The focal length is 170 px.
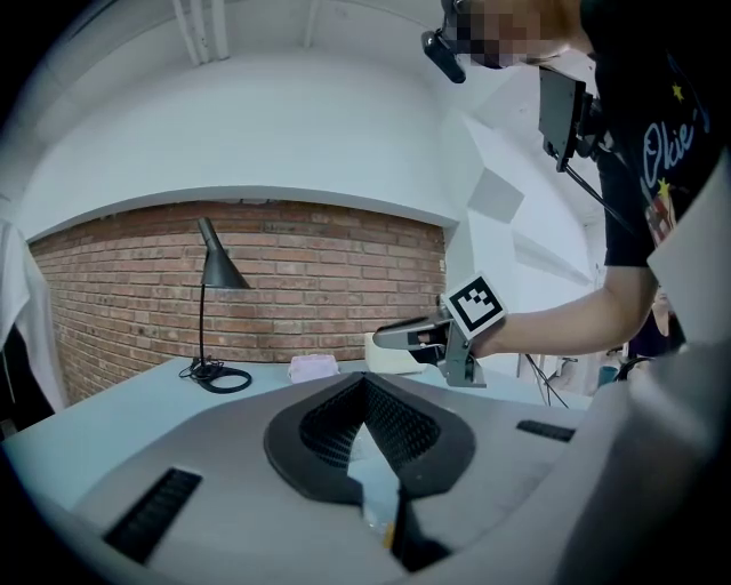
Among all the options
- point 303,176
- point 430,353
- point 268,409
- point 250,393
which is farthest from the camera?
point 303,176

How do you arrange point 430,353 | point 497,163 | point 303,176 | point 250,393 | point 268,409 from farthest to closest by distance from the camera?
point 497,163, point 303,176, point 250,393, point 430,353, point 268,409

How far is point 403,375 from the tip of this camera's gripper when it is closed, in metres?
0.490

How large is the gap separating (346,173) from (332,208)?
166 mm

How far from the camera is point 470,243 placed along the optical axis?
717mm

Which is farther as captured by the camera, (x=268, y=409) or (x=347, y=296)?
(x=347, y=296)

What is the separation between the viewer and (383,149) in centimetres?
67.5

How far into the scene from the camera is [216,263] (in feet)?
1.274

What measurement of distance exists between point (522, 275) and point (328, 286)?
60.47 inches

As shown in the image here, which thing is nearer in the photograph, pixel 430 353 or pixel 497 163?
pixel 430 353

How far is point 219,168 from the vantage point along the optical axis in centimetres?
46.3

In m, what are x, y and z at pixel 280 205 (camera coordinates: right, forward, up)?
(-0.353, 0.654, 0.356)

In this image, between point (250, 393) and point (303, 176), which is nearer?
point (250, 393)

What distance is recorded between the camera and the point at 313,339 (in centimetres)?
65.6

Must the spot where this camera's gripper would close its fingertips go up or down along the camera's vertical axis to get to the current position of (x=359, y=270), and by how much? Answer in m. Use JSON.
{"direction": "up", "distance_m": 0.131}

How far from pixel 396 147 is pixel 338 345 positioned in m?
0.962

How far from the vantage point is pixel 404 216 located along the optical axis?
763 millimetres

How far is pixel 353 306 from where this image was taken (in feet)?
2.343

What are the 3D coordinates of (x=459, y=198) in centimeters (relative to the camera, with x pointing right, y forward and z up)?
(48.5, 74.3, 45.3)

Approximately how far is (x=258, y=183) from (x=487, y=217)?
105.8 cm

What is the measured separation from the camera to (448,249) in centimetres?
85.5

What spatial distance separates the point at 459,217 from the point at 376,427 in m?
0.936

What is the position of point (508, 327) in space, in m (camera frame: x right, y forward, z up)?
(0.191, 0.184, -0.051)

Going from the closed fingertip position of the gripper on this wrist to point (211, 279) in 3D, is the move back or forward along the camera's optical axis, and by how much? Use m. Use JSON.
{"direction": "forward", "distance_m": 0.257}

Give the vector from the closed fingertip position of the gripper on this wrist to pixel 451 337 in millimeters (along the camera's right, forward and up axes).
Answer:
(105, 92, -10)

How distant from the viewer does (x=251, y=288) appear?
60.3 cm

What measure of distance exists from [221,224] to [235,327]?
0.430 m
